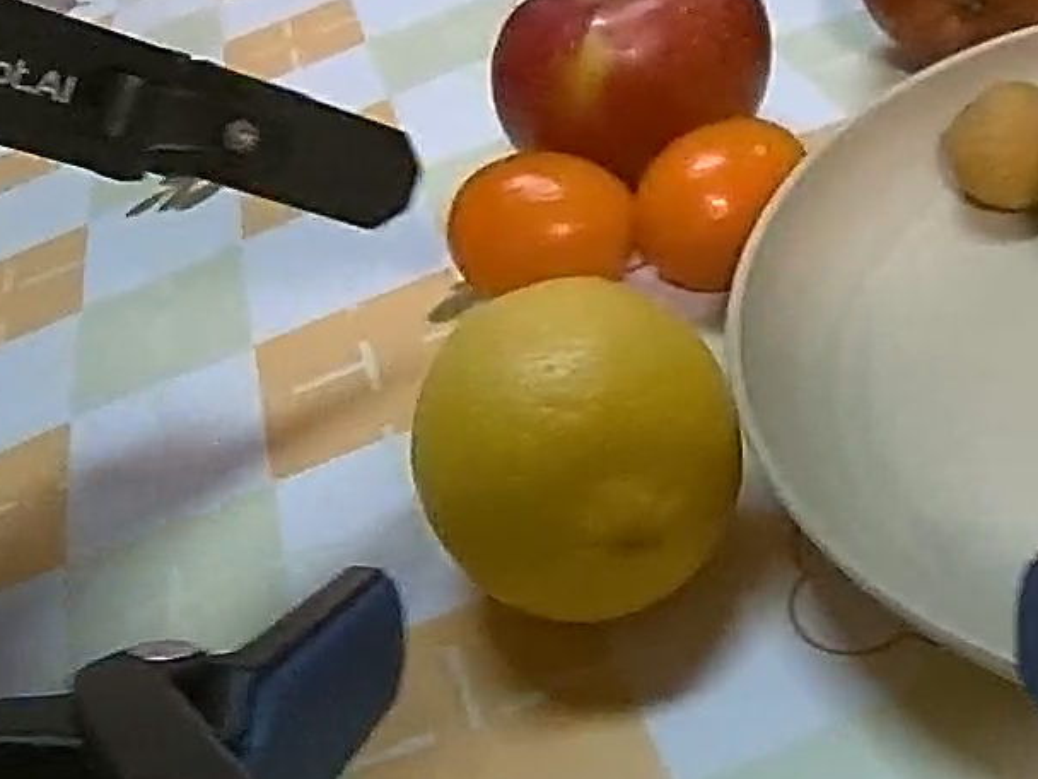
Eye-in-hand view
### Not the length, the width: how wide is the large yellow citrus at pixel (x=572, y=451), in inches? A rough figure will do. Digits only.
2

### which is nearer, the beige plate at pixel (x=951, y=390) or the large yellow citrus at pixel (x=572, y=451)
large yellow citrus

